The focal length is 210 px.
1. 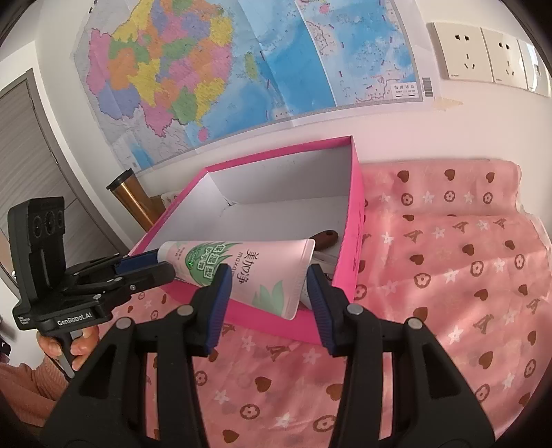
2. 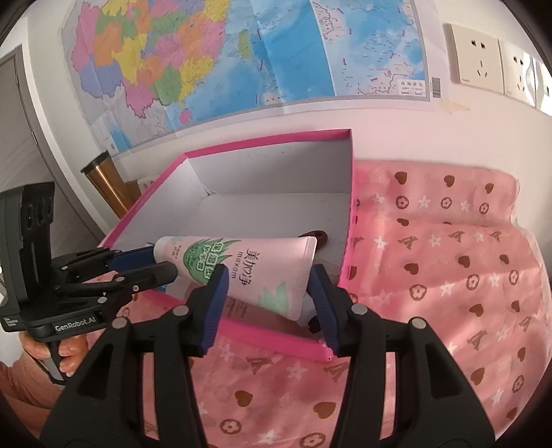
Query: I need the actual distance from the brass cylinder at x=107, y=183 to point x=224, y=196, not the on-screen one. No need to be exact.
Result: 30 cm
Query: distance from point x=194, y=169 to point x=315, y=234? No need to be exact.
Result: 26 cm
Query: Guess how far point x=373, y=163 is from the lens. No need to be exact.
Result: 27 cm
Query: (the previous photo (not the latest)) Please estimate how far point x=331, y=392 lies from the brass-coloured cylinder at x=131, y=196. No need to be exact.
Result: 57 cm
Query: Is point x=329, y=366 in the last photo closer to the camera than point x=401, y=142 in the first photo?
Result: Yes
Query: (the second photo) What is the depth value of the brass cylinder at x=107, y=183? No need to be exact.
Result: 40 cm
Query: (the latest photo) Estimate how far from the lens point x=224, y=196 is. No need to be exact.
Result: 40 cm
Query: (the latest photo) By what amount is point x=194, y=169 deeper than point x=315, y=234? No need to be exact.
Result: 13 cm
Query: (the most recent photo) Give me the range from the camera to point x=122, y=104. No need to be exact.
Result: 39 cm
